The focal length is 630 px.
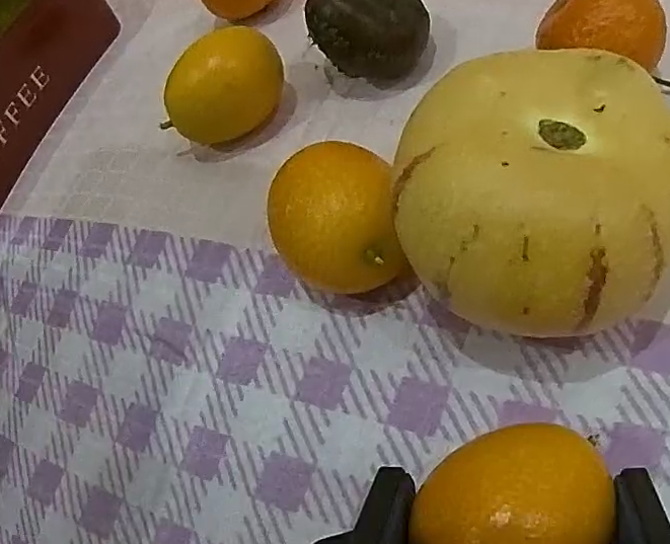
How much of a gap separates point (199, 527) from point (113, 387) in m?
0.05

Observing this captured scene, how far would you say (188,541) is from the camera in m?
0.14

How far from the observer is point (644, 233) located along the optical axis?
0.339ft

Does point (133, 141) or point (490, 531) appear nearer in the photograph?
point (490, 531)

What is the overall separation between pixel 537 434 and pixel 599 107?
65mm

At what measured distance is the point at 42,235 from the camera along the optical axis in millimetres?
221

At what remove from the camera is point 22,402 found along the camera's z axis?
0.18 meters

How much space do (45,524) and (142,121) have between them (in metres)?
0.15

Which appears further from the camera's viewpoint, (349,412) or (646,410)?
(349,412)

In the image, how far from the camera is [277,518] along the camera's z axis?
0.14 meters

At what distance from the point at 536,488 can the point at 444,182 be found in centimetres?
5.6

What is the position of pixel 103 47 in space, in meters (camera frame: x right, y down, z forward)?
(-0.116, -0.106, 0.273)

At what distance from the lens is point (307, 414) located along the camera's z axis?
0.486 feet

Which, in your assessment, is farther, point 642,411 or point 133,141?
point 133,141

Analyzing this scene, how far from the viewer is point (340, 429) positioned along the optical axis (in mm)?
144

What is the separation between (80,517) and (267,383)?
6.9 centimetres

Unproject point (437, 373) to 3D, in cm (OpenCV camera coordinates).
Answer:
(2.4, 2.4, 14.2)

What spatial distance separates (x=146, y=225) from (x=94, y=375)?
51 mm

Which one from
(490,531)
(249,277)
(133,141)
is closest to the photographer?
(490,531)

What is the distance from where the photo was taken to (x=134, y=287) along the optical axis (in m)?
0.19

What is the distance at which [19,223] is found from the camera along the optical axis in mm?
232

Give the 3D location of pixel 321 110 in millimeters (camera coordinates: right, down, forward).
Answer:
(-6, -52, 199)

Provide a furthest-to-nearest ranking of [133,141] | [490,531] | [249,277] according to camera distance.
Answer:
[133,141], [249,277], [490,531]
